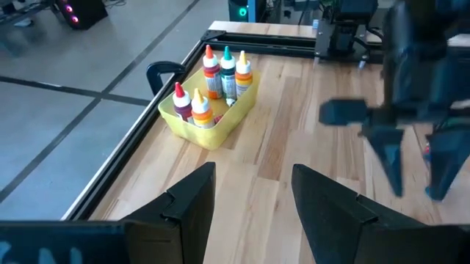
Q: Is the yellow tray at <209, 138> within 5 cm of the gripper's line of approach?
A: no
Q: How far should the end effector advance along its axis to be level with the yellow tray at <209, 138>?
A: About 0.290 m, forward only.
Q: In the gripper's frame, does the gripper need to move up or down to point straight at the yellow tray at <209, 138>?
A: Move the gripper down.
